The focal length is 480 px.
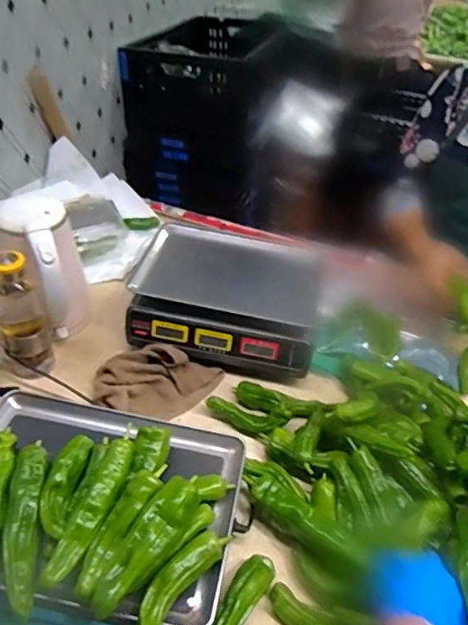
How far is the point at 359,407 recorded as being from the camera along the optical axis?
681 mm

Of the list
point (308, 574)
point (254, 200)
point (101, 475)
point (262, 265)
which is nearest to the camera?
point (101, 475)

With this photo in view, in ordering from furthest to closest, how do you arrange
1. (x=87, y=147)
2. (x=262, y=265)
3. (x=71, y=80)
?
1. (x=87, y=147)
2. (x=71, y=80)
3. (x=262, y=265)

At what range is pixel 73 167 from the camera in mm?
1280

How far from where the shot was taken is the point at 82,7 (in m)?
1.19

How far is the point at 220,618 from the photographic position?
21.06 inches

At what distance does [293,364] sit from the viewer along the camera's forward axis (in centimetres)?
82.7

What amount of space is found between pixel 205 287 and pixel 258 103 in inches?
33.19

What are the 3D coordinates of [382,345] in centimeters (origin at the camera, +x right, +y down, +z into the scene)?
(28.8, 6.4, 92.1)

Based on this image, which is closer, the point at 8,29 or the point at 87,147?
the point at 8,29

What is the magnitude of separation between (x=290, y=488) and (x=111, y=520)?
258 millimetres

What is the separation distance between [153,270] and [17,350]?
268 millimetres

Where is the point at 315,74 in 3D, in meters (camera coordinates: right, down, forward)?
(0.366, -1.062, 2.180)

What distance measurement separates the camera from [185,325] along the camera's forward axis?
845 mm

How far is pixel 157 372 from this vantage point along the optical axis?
831mm

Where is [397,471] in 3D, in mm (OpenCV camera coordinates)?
(231, 225, 663)

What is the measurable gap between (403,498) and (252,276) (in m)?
0.55

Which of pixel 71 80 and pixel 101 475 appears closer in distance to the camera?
pixel 101 475

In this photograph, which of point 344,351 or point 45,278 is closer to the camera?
point 45,278

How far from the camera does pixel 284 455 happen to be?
707 millimetres

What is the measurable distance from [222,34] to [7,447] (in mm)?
1822

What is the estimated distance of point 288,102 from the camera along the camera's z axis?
164.0 cm

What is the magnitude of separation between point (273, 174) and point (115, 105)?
1.913ft
